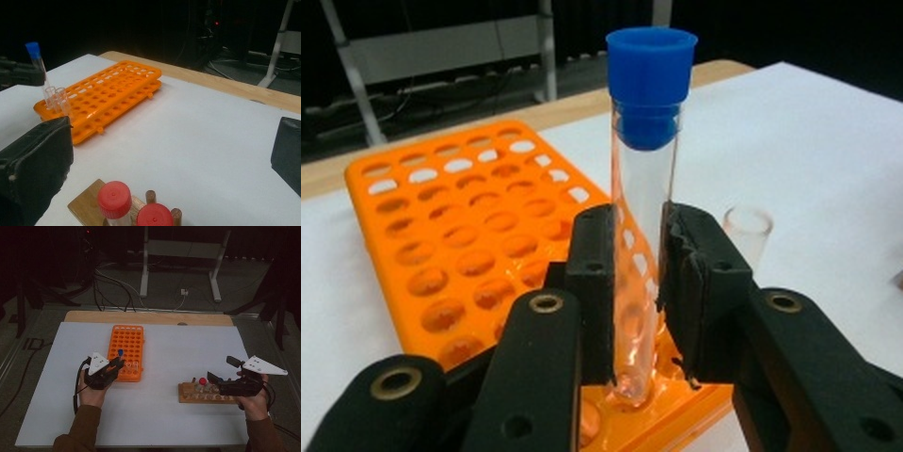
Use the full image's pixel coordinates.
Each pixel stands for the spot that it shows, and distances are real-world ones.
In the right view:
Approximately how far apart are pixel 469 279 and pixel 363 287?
0.328 ft

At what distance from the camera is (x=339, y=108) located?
1.854 meters

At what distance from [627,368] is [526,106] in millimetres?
1947

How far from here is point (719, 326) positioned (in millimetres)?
76

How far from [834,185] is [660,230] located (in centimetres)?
31.7

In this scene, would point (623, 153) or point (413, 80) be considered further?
point (413, 80)

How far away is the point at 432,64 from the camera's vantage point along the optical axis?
1554mm

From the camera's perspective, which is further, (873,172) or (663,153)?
(873,172)

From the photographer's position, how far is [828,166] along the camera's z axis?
36.2 centimetres

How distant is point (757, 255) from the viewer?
13.3 centimetres

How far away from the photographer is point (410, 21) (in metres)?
1.660

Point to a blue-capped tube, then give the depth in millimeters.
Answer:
[646,177], 73 millimeters

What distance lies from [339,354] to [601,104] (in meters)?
0.384

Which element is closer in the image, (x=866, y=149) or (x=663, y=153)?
(x=663, y=153)

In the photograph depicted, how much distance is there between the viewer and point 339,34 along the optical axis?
1.301 meters

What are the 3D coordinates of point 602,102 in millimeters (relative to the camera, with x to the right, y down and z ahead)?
(1, -151, 501)

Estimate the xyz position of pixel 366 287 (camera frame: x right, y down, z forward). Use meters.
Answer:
(-0.141, 0.037, 0.243)

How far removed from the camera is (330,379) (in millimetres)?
198
